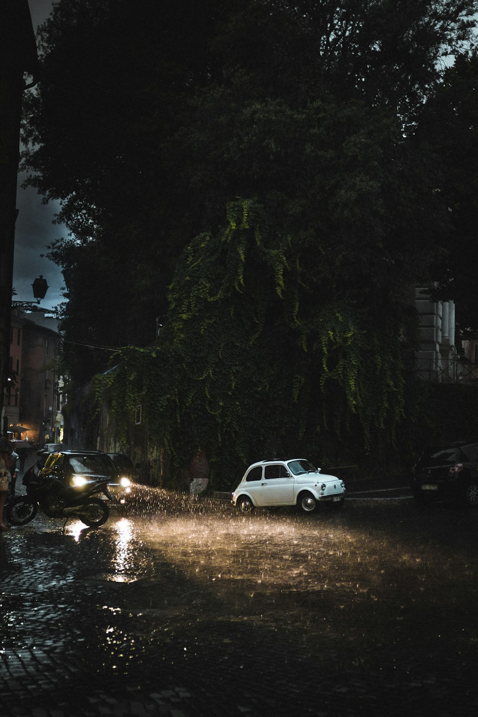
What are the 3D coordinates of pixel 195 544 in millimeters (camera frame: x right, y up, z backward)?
(-743, -3199, -13852)

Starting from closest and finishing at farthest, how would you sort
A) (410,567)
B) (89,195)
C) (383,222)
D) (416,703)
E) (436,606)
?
(416,703) → (436,606) → (410,567) → (383,222) → (89,195)

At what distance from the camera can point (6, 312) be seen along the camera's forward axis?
112ft

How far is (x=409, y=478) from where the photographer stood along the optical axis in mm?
29953

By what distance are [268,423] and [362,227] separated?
7.58 metres

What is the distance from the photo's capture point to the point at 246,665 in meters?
6.16

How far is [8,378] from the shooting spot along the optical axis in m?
40.6

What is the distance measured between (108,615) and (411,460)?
980 inches

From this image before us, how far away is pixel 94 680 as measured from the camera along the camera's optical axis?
5.70 meters

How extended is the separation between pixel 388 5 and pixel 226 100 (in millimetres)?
5989

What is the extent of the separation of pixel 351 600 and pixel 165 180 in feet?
75.9

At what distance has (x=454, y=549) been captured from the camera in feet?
43.6

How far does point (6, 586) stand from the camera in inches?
380

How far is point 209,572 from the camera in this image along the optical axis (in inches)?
423

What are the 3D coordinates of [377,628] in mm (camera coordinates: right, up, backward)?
(1276, -2484, -7406)

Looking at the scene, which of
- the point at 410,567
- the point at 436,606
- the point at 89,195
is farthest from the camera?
the point at 89,195

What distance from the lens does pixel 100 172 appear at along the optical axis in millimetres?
30766

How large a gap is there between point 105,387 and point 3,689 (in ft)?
69.3

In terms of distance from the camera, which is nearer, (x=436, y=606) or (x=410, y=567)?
(x=436, y=606)

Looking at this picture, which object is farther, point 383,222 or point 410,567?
point 383,222

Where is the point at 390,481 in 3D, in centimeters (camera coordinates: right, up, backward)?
(555, -450, -2956)

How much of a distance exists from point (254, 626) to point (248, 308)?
21.0 meters

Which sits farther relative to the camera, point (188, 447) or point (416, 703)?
point (188, 447)
